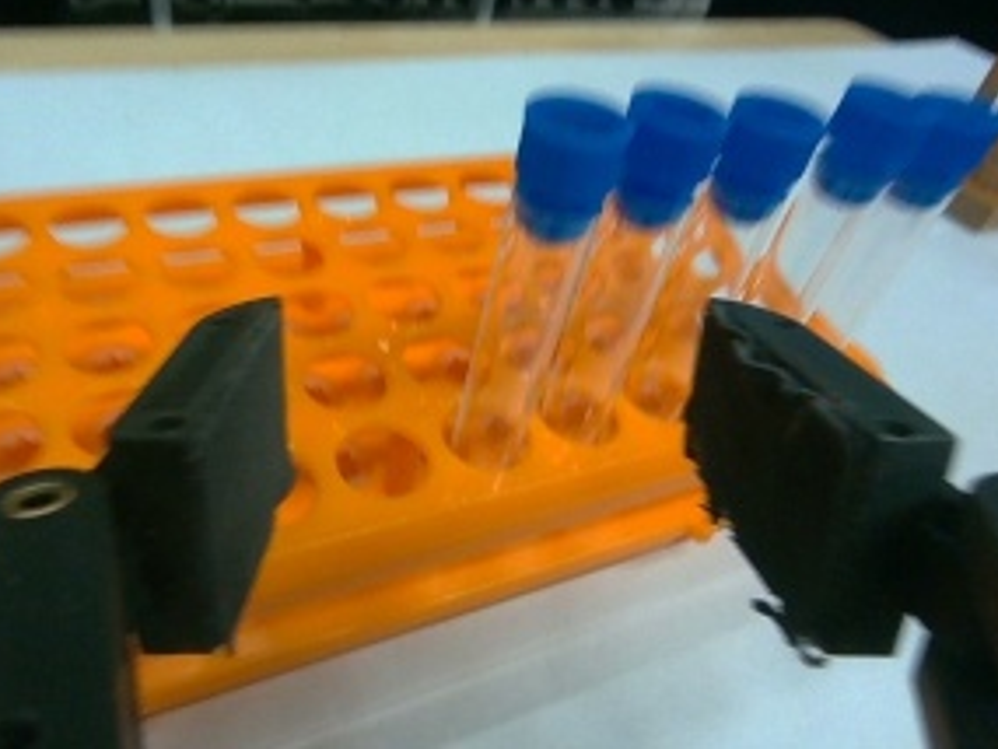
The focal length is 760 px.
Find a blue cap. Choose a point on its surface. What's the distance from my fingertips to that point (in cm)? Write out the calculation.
Where the fingertips would meet: at (485, 381), depth ≈ 11.4 cm
Blue cap: at (772, 134), depth ≈ 12.4 cm
Ahead = object depth − fingertip depth = 12.4 − 11.4 = 1.0 cm
Right of the fingertips ≈ 4.8 cm
Down from the fingertips ≈ -4.0 cm
Straight-line distance = √(ahead² + right² + down²) = √(1.0² + 4.8² + (-4.0)²) = 6.3 cm
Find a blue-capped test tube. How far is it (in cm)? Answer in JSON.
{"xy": [576, 131], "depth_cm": 11.0}
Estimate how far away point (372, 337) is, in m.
0.173
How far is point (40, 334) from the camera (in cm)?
16.0
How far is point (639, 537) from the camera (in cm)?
17.8
